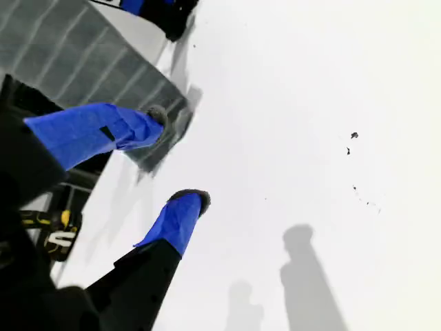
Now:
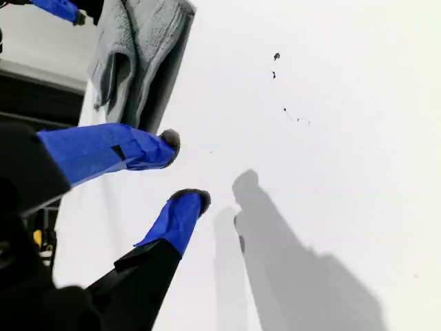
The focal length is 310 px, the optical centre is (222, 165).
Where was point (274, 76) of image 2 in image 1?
[348, 153]
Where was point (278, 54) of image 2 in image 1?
[355, 133]
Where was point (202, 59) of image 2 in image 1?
[276, 110]
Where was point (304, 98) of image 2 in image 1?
[377, 185]
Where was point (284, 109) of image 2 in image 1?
[354, 187]
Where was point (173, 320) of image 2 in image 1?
out of view
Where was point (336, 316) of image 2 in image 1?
out of view
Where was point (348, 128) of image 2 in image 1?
[417, 229]
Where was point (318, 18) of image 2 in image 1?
[405, 115]
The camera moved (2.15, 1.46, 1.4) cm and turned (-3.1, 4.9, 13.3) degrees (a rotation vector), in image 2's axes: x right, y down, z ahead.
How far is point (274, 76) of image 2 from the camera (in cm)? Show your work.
Same point in image 1: (348, 153)
Lens distortion: small
Corrected for the turn = (348, 153) rotated by (3.1, -4.9, -13.3) degrees = (311, 112)
Disparity in x = 311 − 274 = 37 px
Pixels from centre = 311 − 222 = 89 px
Depth = (focal length × move right − pixels from centre × move ahead) / disparity = (310 × 2.15 − 89 × 1.4) / 37 = (666.5 − 124.6) / 37 = 541.9 / 37 = 14.6 cm
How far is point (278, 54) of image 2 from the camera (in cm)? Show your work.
Same point in image 1: (355, 133)
Lens distortion: small
Corrected for the turn = (355, 133) rotated by (3.1, -4.9, -13.3) degrees = (313, 91)
Disparity in y = 91 − 54 = 37 px
Pixels from centre = 91 − 165 = -74 px
Depth = (focal length × move down − pixels from centre × move ahead) / disparity = (310 × 1.46 − (-74) × 1.4) / 37 = (452.6 − (-103.6)) / 37 = 556.2 / 37 = 15.0 cm
